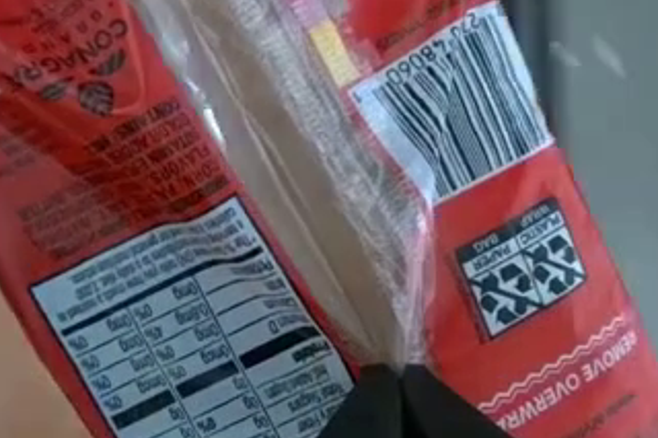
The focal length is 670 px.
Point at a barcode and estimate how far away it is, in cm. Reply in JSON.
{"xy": [451, 110], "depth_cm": 11.6}
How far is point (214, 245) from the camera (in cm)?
11.1
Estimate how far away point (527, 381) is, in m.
0.12
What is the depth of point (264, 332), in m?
0.11
